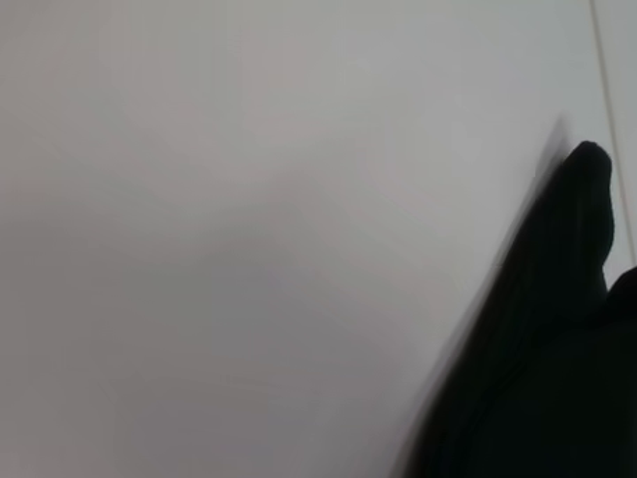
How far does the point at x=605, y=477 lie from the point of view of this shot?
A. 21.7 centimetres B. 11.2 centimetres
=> A
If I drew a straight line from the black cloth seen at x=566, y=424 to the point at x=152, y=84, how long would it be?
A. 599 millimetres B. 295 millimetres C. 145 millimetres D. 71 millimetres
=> C
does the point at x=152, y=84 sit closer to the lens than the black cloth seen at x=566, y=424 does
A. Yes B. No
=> A
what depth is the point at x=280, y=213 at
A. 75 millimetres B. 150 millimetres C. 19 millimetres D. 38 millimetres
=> B
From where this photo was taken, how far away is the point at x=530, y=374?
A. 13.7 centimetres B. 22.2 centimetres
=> B
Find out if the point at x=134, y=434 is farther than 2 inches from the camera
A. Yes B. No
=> A
